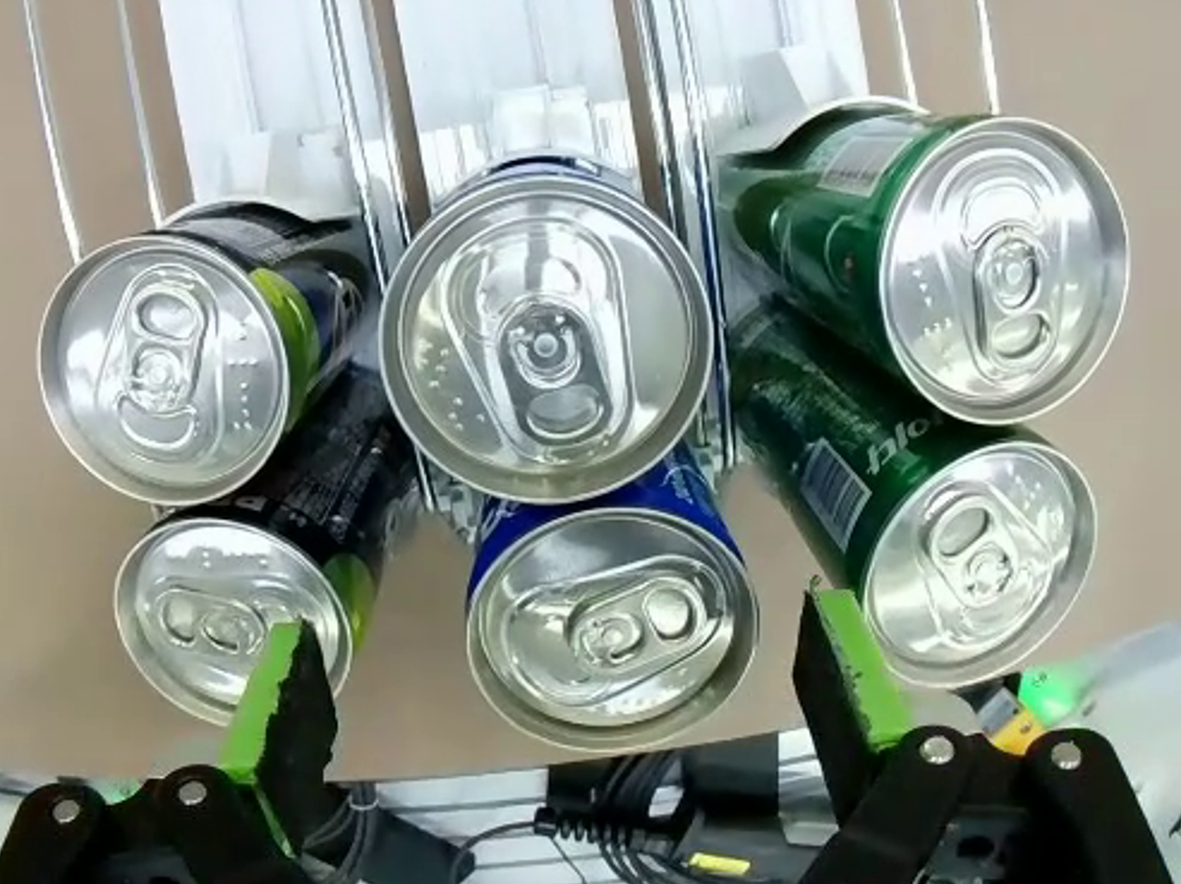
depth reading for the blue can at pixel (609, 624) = 5.6 inches
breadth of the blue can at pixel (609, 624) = 2.0 inches
